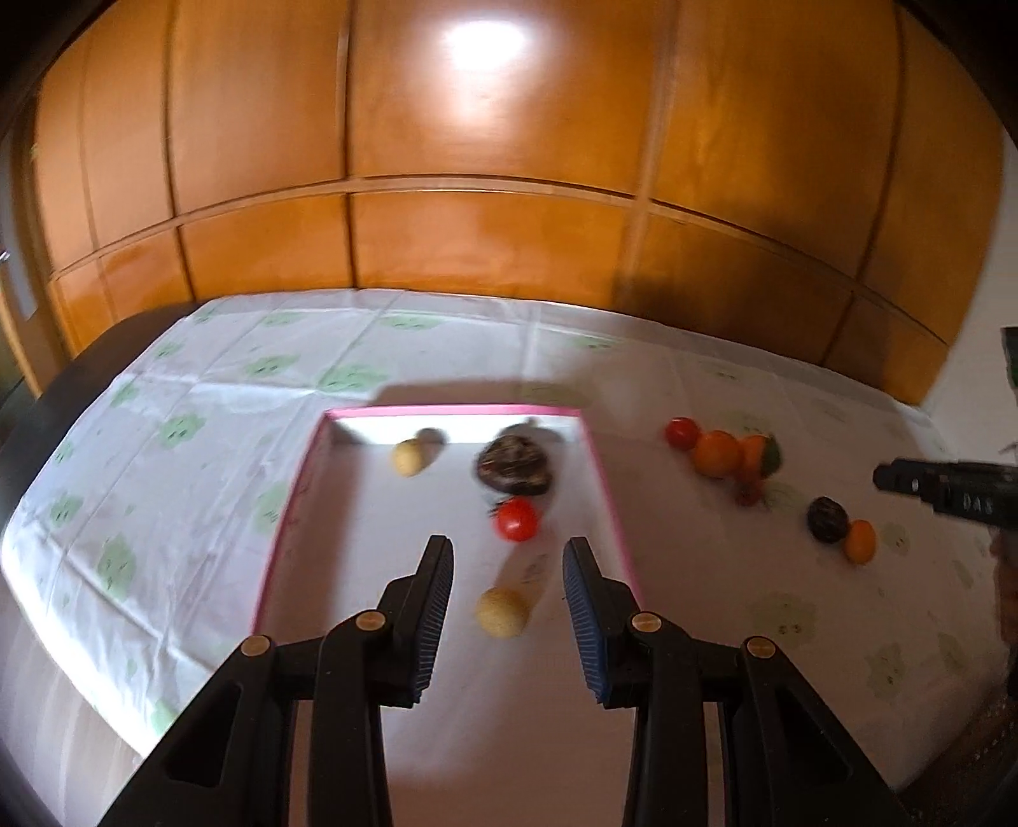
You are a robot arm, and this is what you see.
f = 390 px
- A robot ignoring depth compares the image sizes of the wooden wardrobe at (497, 159) and the pale fruit at (409, 457). Would it overestimate or underestimate the true size of the wooden wardrobe at (497, 159) relative to the pale fruit at (409, 457)?
= underestimate
- If this scene were split into depth-ordered layers for compositing, would the layer for the wooden wardrobe at (497, 159) sit below the layer for the yellow fruit at (503, 612)?
= yes
- Would the pink-rimmed white tray at (290, 509) sit on the right once the photo is rotated through 180 degrees?
= yes
- In standard image coordinates, where y grows downward, which of the yellow fruit at (503, 612) or the dark brown fruit at (514, 466) has the larger y value?
= the yellow fruit
